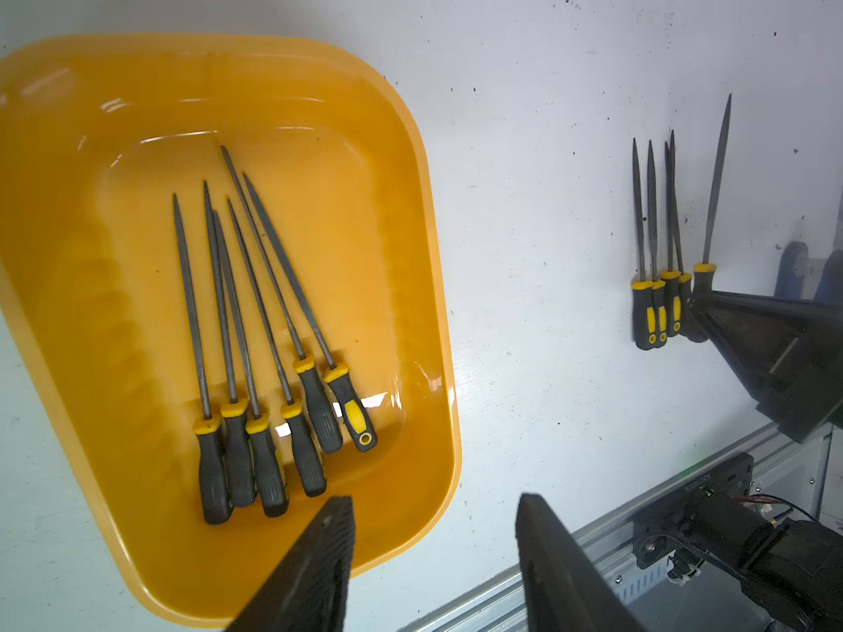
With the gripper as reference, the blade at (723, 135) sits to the right.
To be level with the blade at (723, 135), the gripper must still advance 12.3 inches.
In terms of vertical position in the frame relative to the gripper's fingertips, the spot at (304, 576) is further down.
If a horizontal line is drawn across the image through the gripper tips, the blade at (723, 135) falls above it.
